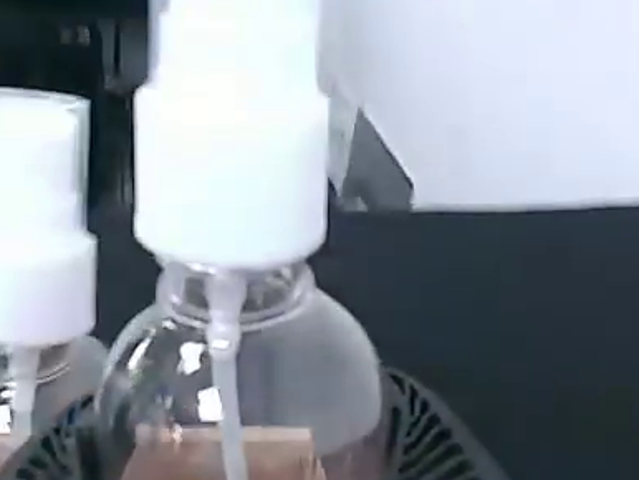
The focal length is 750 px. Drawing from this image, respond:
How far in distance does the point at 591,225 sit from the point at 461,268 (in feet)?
0.282

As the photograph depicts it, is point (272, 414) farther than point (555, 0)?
No

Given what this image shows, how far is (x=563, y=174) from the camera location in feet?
2.537

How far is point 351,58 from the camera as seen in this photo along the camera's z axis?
130.1 cm

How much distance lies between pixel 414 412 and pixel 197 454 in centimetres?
3.3

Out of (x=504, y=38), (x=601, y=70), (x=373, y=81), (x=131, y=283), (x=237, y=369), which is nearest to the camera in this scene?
(x=237, y=369)

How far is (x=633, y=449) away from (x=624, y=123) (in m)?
0.477

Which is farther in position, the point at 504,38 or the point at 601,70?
the point at 504,38

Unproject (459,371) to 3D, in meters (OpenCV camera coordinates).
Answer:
(0.054, 0.051, 0.294)

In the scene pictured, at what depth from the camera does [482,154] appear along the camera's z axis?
922mm

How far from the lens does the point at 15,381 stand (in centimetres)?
13.7

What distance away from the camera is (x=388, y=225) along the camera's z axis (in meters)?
0.370

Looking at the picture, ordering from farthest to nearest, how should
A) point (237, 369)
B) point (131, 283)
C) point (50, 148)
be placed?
point (131, 283), point (50, 148), point (237, 369)

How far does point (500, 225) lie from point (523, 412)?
12.3 centimetres

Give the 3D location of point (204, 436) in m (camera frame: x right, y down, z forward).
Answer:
(-0.016, 0.027, 0.100)

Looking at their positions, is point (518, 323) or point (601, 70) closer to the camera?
point (518, 323)

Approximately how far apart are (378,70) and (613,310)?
0.914 m

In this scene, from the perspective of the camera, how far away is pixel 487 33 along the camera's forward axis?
2.932 ft

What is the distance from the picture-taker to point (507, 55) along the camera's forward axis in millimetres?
859

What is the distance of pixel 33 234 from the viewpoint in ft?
0.431

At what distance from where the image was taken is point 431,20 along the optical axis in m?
1.026

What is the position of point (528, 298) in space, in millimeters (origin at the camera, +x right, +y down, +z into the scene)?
(92, 26, 335)

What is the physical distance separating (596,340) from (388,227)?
107mm
